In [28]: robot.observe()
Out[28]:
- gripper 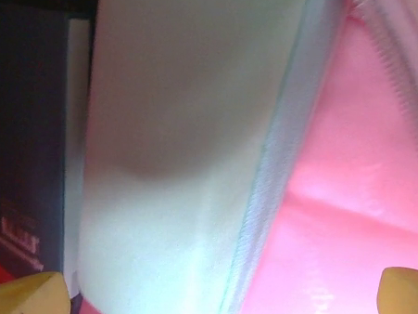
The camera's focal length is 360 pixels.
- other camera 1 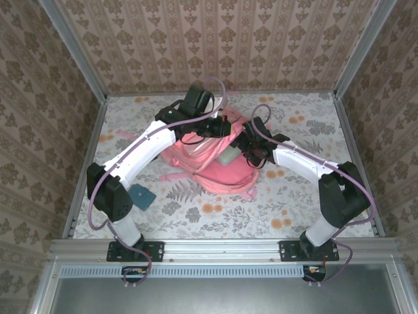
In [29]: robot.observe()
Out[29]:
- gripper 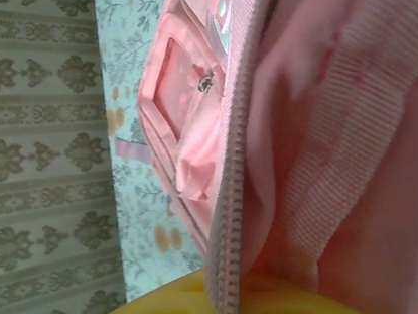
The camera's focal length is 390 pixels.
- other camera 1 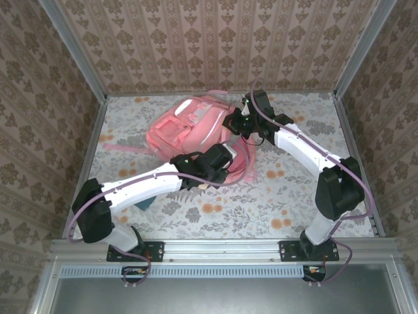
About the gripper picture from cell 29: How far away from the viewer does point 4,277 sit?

It's 635 mm away.

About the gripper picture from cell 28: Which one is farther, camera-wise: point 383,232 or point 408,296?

Looks like point 383,232.

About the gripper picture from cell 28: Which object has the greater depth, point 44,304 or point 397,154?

The farther one is point 397,154.

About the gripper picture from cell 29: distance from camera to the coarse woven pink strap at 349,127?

It's 82 mm away.

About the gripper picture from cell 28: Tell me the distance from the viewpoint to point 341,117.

Somewhere near 150 mm.

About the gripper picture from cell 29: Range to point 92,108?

Maybe 725 mm.

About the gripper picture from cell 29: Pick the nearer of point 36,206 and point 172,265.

It's point 172,265.

